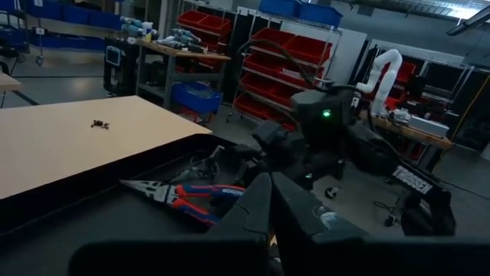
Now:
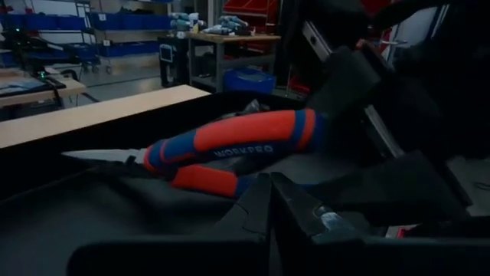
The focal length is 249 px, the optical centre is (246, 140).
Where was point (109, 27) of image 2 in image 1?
[46, 16]
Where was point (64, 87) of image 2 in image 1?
out of view
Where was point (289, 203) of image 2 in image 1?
on the gripper
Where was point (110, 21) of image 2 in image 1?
[48, 8]
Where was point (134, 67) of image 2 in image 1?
[71, 62]
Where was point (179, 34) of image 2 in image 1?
[130, 39]
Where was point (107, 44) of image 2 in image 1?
[41, 32]
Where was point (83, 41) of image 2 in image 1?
[8, 23]
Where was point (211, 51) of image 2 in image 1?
[161, 60]
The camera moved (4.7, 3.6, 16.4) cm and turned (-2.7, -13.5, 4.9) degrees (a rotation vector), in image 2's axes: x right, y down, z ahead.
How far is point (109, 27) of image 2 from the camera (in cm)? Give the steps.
Same point in image 1: (46, 16)
Lens distortion: small
Corrected for the turn = (46, 16) rotated by (2.7, 13.5, -4.9) degrees = (117, 33)
Parallax in x = 117 − 109 = 8 px, too small to triangulate
Estimated depth ≈ 465.7 cm
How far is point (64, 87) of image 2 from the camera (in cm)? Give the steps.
Same point in image 1: out of view, so can't triangulate
Estimated depth ≈ 172.8 cm
